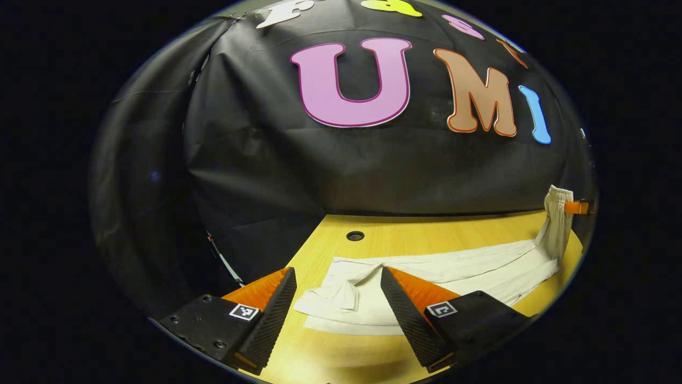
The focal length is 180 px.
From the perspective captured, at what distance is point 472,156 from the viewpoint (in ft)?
1.25

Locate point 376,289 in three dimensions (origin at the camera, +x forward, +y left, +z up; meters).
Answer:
(0.262, -0.066, -0.200)

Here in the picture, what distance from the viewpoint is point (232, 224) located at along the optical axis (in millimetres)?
539

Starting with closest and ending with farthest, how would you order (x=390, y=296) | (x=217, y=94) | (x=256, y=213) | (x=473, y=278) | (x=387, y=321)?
1. (x=390, y=296)
2. (x=387, y=321)
3. (x=473, y=278)
4. (x=217, y=94)
5. (x=256, y=213)

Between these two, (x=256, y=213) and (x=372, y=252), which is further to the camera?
(x=256, y=213)

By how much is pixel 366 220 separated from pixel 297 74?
55.0cm

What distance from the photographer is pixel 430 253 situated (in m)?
0.36

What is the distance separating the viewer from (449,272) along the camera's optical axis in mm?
261

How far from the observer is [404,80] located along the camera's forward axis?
309mm

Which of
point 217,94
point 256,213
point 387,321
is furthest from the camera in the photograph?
point 256,213

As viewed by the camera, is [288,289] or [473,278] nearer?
[288,289]

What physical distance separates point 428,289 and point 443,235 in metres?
0.41

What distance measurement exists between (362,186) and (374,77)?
13.32 inches

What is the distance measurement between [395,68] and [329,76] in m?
0.17

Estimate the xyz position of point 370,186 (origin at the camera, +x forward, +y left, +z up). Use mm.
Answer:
(483, -85, 18)

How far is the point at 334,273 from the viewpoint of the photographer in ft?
1.07

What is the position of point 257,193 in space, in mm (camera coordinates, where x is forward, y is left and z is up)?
(526, 277, -6)

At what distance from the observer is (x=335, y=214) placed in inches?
24.50

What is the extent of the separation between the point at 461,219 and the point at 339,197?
0.43 m

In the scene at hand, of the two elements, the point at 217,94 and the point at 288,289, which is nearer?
the point at 288,289

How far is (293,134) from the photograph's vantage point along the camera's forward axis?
16.94 inches

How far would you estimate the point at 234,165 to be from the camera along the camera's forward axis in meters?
0.47

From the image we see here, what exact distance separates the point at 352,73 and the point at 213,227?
2.398 feet
